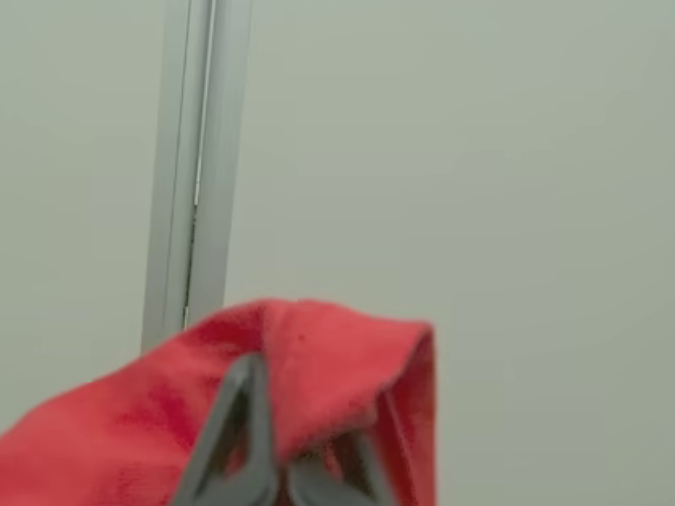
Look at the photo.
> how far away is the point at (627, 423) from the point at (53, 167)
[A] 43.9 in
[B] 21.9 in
B
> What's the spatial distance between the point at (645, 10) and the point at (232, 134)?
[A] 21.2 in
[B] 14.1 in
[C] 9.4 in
B
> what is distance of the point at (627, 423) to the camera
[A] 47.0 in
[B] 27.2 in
B
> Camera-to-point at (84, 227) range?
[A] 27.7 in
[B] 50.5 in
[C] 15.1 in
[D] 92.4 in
A
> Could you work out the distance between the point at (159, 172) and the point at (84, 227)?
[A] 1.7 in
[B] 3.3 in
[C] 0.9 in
B
